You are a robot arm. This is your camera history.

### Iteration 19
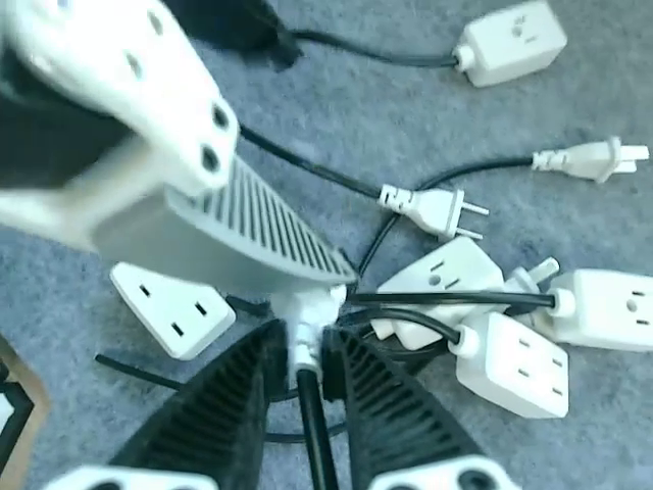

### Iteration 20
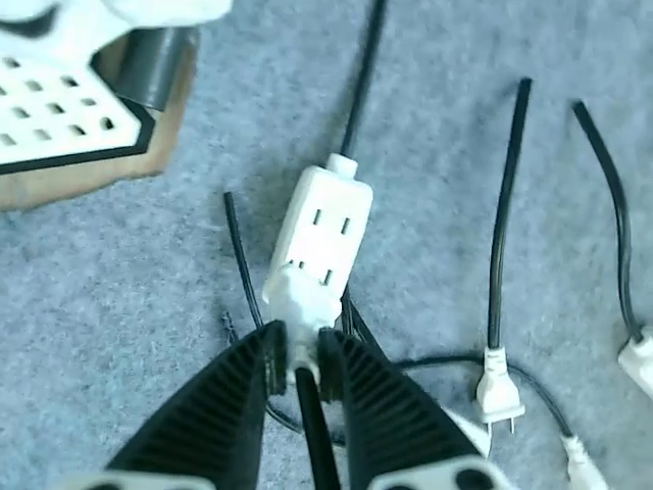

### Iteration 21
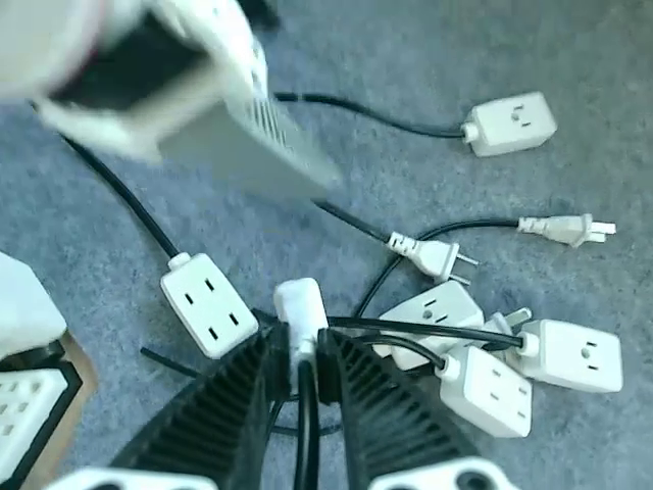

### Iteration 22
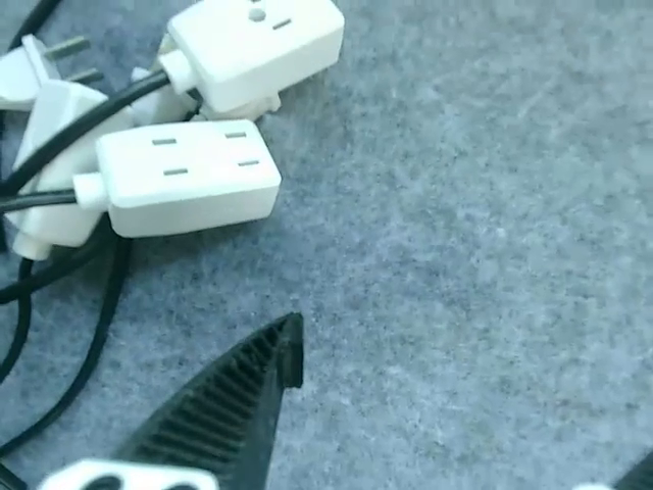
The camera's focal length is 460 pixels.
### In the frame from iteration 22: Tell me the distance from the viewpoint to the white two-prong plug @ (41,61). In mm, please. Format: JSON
{"value_mm": 157}

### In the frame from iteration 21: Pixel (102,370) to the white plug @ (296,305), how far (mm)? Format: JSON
{"value_mm": 150}

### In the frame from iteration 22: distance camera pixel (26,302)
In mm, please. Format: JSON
{"value_mm": 158}

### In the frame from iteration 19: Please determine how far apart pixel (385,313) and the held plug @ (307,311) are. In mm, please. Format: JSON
{"value_mm": 69}

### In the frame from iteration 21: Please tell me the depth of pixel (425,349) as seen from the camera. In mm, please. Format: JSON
{"value_mm": 224}

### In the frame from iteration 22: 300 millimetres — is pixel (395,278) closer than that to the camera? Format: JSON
{"value": true}

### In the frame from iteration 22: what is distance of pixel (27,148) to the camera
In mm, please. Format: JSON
{"value_mm": 144}

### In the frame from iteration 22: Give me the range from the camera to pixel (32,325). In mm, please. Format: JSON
{"value_mm": 160}

